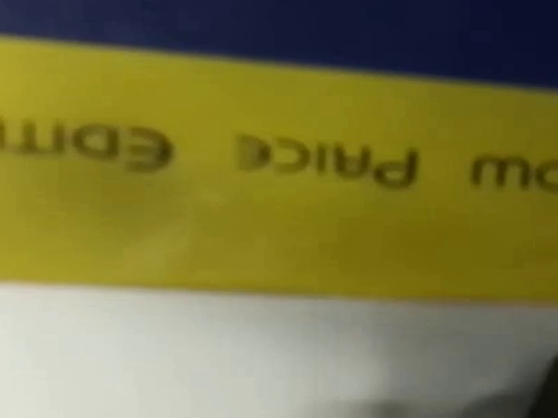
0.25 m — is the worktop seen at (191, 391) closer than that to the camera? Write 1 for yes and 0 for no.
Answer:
1
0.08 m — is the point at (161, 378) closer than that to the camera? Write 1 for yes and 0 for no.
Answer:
0
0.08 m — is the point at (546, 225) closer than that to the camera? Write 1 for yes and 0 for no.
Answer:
0
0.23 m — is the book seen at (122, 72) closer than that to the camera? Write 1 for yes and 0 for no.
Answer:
1
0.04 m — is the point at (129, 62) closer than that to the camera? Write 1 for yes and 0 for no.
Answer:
0
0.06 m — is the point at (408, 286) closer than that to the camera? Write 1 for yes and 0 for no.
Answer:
0
